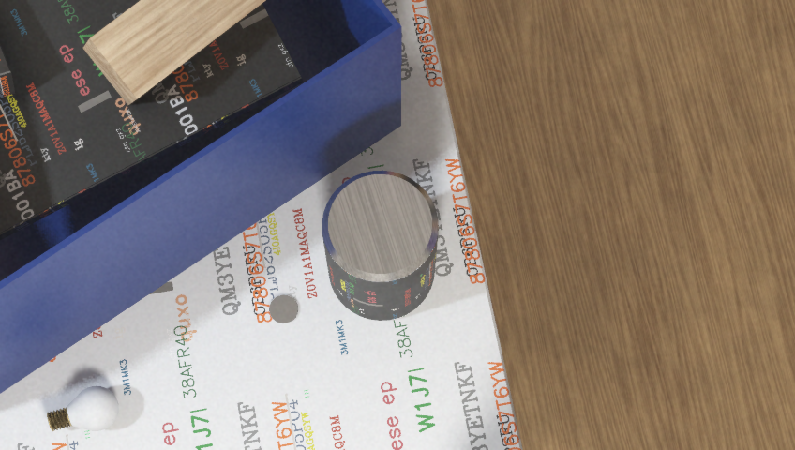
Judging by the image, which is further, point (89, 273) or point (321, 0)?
point (321, 0)

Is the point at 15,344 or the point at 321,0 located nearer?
the point at 15,344

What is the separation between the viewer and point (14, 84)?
39.65 inches

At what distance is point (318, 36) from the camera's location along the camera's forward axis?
1.129 metres

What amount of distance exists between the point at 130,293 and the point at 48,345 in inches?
2.54

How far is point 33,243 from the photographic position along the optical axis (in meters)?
1.081

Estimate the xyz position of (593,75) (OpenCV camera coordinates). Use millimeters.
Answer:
(248, -189, 1947)

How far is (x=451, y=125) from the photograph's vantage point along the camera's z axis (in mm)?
1111

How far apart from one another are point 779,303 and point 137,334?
1.020 m

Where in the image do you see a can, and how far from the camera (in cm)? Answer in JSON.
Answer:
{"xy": [381, 244], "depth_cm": 97.0}

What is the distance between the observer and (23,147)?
99.9 centimetres

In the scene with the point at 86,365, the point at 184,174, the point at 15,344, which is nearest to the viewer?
the point at 184,174

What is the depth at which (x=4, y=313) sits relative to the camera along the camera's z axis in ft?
3.066

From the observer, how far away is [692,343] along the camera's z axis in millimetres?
1844

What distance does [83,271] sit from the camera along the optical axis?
0.959m

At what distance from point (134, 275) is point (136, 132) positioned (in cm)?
9.7

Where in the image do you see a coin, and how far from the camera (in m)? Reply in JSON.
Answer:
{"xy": [283, 308], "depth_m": 1.068}

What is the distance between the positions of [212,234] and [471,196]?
875 mm

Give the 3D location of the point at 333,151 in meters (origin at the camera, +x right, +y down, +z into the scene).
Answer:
(-0.044, -0.051, 1.064)
